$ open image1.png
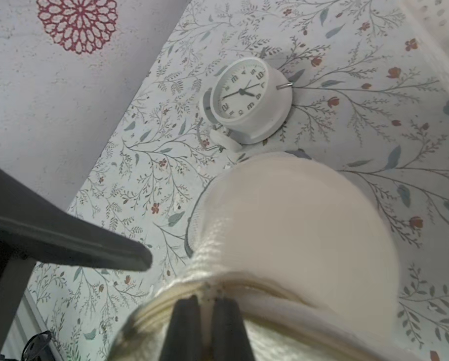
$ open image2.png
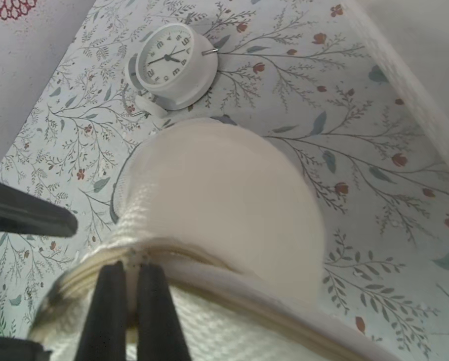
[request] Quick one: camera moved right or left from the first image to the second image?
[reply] Right
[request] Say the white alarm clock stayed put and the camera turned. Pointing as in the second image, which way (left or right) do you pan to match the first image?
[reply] Left
